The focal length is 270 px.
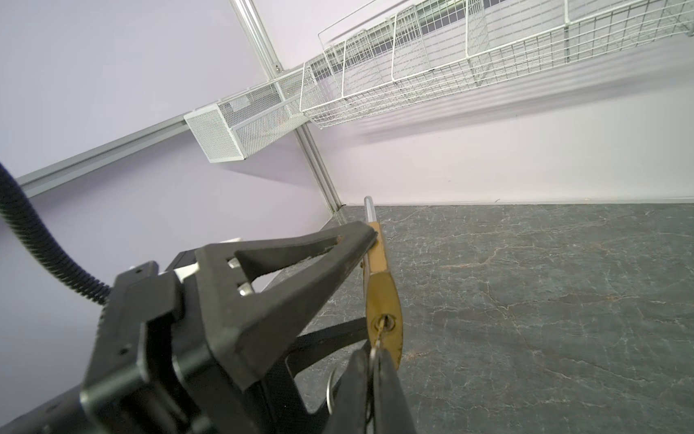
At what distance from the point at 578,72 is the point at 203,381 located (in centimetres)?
59.8

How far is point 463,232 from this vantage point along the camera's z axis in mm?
547

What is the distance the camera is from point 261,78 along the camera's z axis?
29.42 inches

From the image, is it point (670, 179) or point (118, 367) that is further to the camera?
point (670, 179)

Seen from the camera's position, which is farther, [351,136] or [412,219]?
[351,136]

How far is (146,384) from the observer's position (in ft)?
0.25

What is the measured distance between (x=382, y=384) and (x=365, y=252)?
2.41 inches

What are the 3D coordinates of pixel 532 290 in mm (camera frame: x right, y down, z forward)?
(274, 101, 385)

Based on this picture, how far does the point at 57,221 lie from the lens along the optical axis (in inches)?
19.02

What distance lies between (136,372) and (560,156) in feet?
2.06

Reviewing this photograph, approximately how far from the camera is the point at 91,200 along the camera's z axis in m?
0.51

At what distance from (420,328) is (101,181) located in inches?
23.58

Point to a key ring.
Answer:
[329,397]

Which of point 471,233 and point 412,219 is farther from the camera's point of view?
point 412,219

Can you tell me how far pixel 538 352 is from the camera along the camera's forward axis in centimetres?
32.0

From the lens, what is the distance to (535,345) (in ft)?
1.07

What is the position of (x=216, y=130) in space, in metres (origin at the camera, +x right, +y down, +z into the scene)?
(-0.248, -0.157, 0.547)

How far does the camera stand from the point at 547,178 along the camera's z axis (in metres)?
0.51
